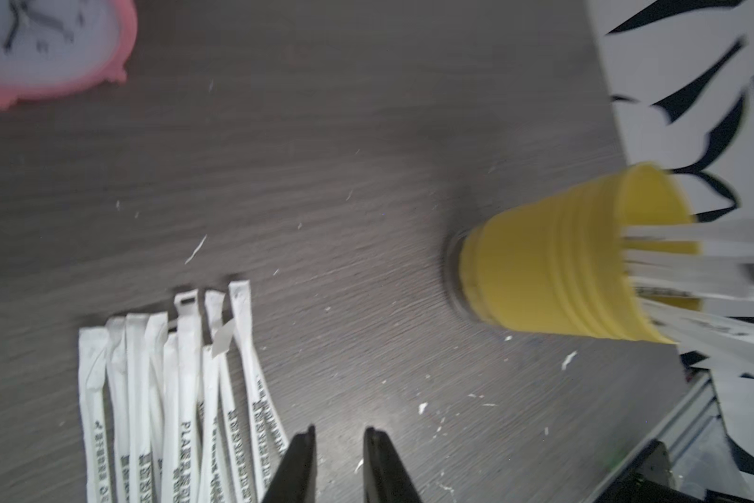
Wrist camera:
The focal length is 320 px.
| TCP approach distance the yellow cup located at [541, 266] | 5.6 in |
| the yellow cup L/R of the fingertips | Right |
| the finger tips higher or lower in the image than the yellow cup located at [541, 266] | Lower |
